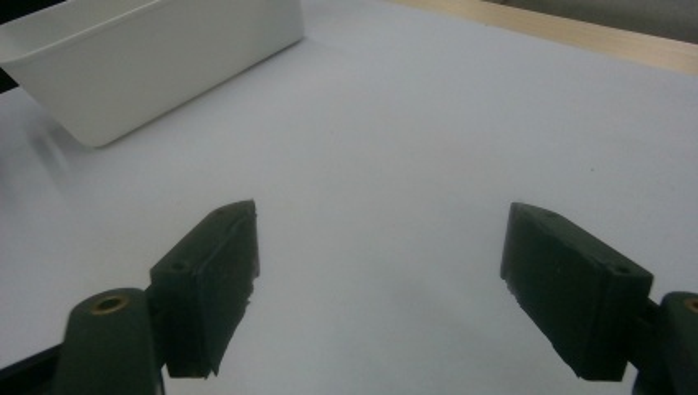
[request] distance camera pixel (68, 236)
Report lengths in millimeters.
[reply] 265 mm
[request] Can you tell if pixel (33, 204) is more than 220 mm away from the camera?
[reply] yes
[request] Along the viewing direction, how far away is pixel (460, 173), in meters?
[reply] 0.247 m
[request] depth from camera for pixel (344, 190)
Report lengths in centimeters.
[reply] 25.3 cm
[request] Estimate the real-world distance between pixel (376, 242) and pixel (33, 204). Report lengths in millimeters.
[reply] 287 mm
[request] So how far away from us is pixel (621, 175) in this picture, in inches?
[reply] 8.8 in
